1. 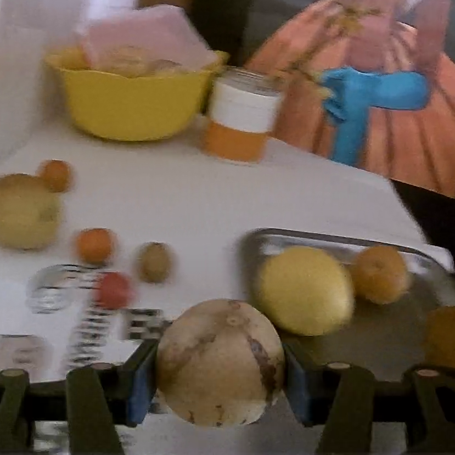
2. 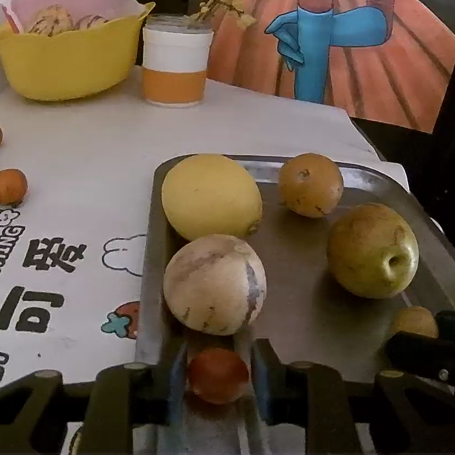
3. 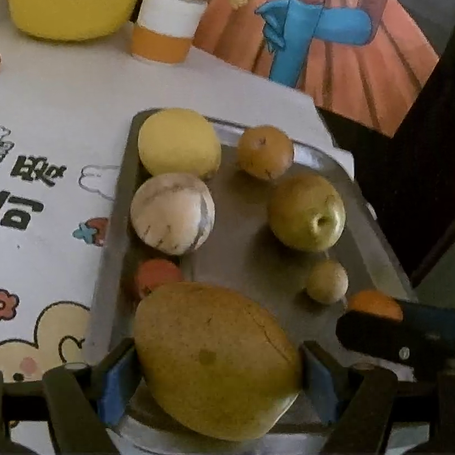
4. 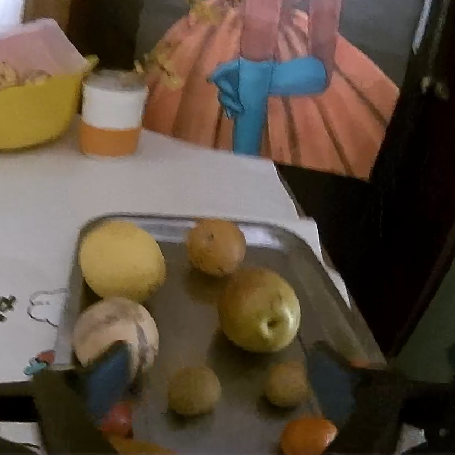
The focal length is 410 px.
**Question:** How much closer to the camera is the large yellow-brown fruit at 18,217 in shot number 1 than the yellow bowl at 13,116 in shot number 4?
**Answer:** 6.6 in

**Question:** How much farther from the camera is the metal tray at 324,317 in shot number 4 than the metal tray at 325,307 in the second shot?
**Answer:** 3.3 in

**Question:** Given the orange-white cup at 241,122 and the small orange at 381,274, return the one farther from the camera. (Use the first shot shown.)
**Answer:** the orange-white cup

